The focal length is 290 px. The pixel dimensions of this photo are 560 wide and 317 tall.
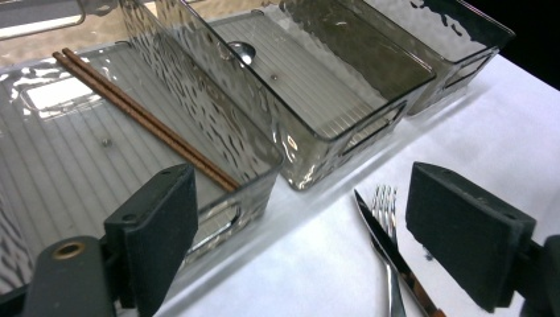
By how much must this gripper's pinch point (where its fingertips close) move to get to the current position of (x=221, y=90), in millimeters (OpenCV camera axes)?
(-50, -55, 86)

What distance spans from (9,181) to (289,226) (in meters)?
0.214

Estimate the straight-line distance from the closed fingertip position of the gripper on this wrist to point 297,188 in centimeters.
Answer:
13.8

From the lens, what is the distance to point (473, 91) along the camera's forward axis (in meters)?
0.392

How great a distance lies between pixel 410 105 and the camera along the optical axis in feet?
0.902

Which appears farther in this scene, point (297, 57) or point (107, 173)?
point (297, 57)

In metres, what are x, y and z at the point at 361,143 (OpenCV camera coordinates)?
(0.073, -0.014, 0.256)

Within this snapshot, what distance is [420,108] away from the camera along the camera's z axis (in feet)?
1.080

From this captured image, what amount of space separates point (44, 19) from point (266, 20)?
248 mm

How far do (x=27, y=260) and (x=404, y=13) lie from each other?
0.515 m

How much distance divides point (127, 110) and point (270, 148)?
0.517 ft

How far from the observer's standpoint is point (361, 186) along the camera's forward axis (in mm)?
269

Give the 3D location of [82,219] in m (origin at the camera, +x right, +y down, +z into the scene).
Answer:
(-0.142, 0.044, 0.205)

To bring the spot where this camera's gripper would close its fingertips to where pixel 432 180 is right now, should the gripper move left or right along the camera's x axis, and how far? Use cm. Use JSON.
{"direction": "right", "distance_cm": 3.6}

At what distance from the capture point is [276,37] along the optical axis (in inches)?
14.91

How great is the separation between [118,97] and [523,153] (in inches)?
17.73

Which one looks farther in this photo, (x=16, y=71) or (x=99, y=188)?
(x=16, y=71)

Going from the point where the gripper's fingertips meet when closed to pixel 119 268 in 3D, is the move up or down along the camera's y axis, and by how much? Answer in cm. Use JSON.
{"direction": "down", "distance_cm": 1.7}

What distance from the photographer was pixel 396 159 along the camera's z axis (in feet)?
0.971

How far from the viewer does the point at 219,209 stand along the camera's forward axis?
0.156 meters

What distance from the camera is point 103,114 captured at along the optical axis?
0.852ft

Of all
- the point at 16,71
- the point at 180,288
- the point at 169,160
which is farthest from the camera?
the point at 16,71

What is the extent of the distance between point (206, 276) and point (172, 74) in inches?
6.94

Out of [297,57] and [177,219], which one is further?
[297,57]

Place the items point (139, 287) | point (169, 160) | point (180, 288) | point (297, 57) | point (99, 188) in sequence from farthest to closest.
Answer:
point (297, 57) > point (169, 160) > point (99, 188) > point (180, 288) > point (139, 287)

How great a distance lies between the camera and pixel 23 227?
195mm

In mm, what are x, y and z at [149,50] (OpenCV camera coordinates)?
(-127, -106, 279)
